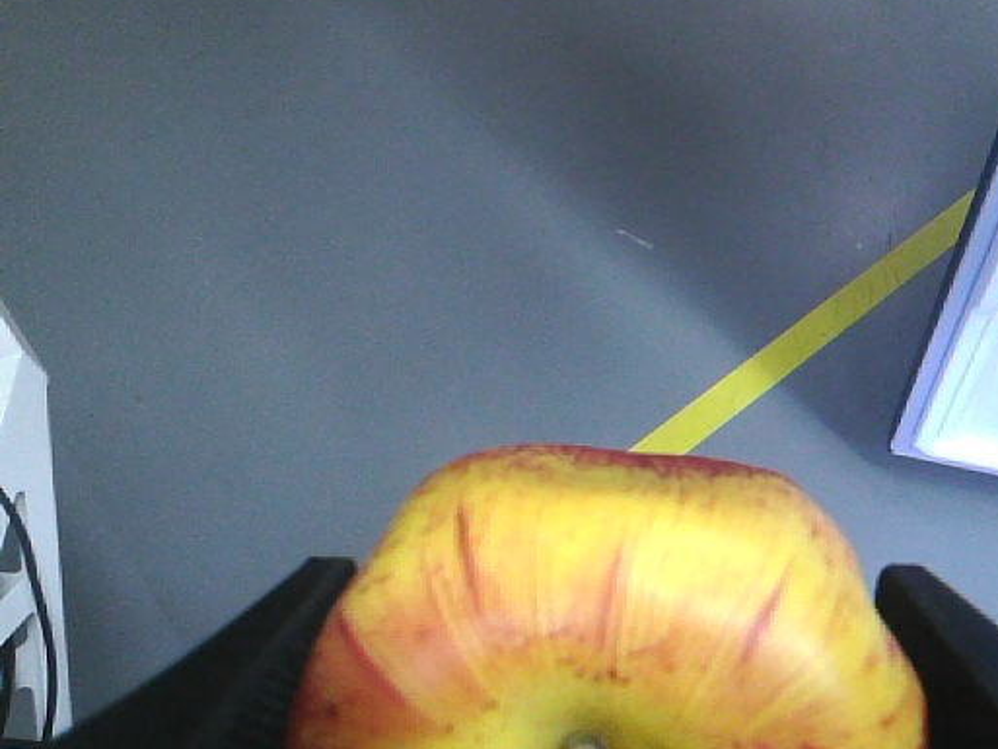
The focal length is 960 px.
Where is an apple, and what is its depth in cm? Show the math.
Pixel: (604, 670)
Edge pixels: (306, 667), (911, 667)
Span in the image = 911 - 306 = 605 px
Physical span: about 6.1 cm
Distance from the camera = focal length * physical span / span in the image = 960 * 6.1 / 605 = 9.7 cm
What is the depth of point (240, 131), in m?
1.663
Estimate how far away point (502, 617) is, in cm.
9.3
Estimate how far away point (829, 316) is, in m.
1.368
